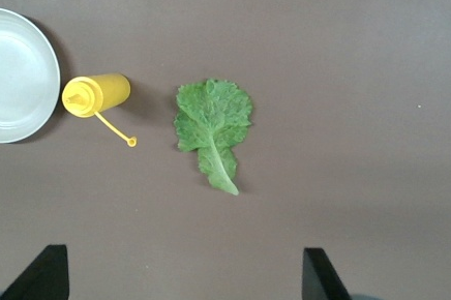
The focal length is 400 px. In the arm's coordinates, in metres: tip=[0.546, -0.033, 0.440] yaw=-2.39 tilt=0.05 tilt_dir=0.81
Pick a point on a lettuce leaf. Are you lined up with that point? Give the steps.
Lettuce leaf: pixel (211, 121)
Spot straight below the gripper: (219, 117)
Offset right in the picture ~ -0.012 m
Offset up in the picture ~ -0.005 m
Picture right, in the arm's axes = (cos(yaw), sin(yaw)) = (cos(-2.39), sin(-2.39)) = (-0.731, -0.683)
Picture up, in the arm's axes = (-sin(yaw), cos(yaw)) = (0.683, -0.731)
Move = offset right * picture right + offset up * picture up = -0.012 * (-0.731, -0.683) + (-0.005) * (0.683, -0.731) = (0.005, 0.012) m
New position = tip + move = (0.546, -0.033) + (0.005, 0.012) = (0.551, -0.021) m
Length of the move = sqrt(0.005**2 + 0.012**2) = 0.013 m
Lined up (within 0.02 m)? 0.013 < 0.02, so yes
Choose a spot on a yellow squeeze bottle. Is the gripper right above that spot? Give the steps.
Yellow squeeze bottle: pixel (97, 94)
Spot straight below the gripper: (219, 117)
Offset right in the picture ~ -0.141 m
Offset up in the picture ~ 0.044 m
Picture right, in the arm's axes = (cos(yaw), sin(yaw)) = (cos(-2.39), sin(-2.39)) = (-0.731, -0.683)
Picture up, in the arm's axes = (-sin(yaw), cos(yaw)) = (0.683, -0.731)
Move = offset right * picture right + offset up * picture up = -0.141 * (-0.731, -0.683) + 0.044 * (0.683, -0.731) = (0.133, 0.064) m
New position = tip + move = (0.546, -0.033) + (0.133, 0.064) = (0.679, 0.031) m
Length of the move = sqrt(0.133**2 + 0.064**2) = 0.148 m
Lined up (within 0.02 m)? 0.148 >= 0.02, so no
